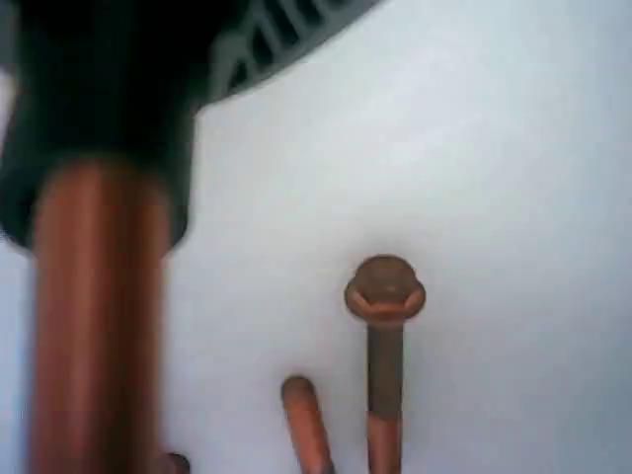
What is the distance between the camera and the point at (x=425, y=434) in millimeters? 197 millimeters.
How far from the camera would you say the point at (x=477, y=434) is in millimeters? 197 millimeters.
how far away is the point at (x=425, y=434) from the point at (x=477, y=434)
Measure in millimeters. 23 millimeters.
